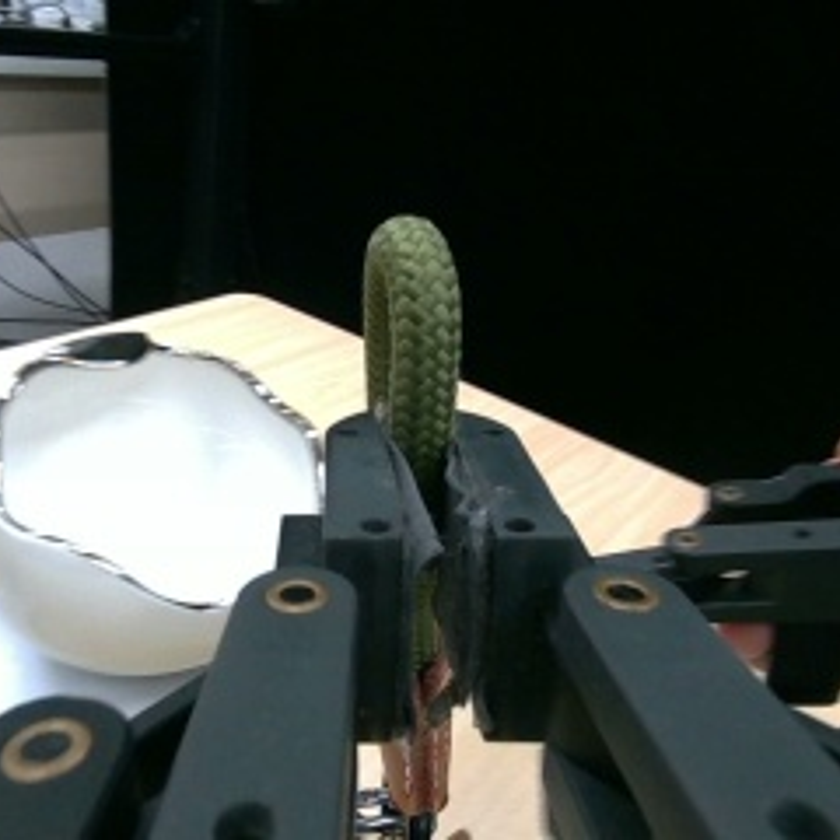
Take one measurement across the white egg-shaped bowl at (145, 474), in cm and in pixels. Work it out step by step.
Physical size ≈ 13.3 cm
Edges: (25, 634), (226, 361)
Apparent size = √((226 - 25)² + (634 - 361)²) = 339 px
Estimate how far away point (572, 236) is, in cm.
102.0
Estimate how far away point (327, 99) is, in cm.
120.4
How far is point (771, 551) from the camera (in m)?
0.16
